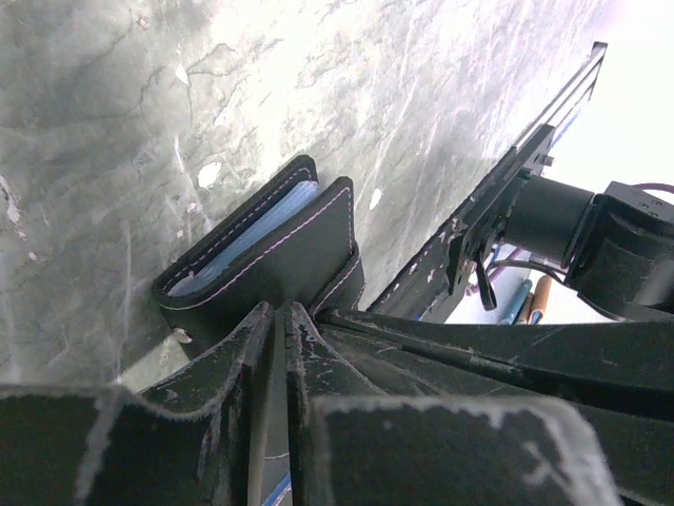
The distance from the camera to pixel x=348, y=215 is 170 millimeters.
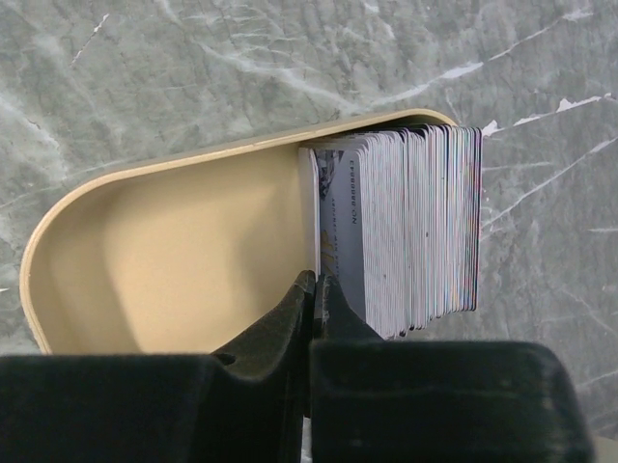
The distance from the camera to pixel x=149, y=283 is 188 millimeters.
